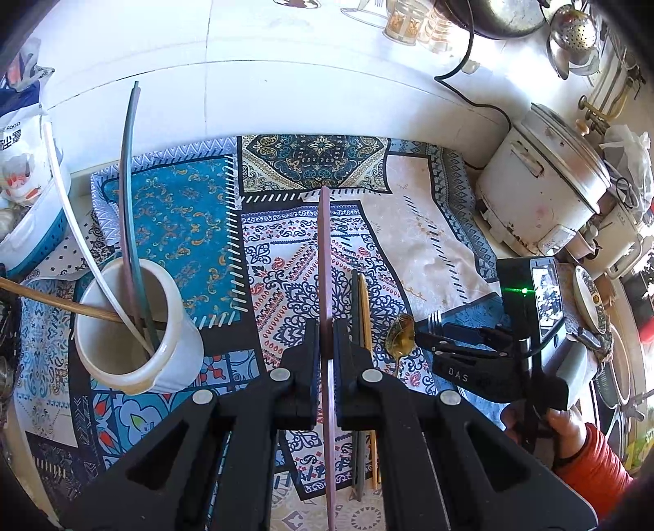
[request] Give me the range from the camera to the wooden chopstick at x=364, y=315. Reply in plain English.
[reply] Along the camera's viewing axis, the wooden chopstick at x=364, y=315 is 26.4 centimeters out.
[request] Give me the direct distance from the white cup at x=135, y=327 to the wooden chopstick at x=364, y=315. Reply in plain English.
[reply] As the crow flies, the white cup at x=135, y=327 to the wooden chopstick at x=364, y=315 is 22.0 centimeters.
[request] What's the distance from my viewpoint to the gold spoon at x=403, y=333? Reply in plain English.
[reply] The depth of the gold spoon at x=403, y=333 is 25.2 centimeters.
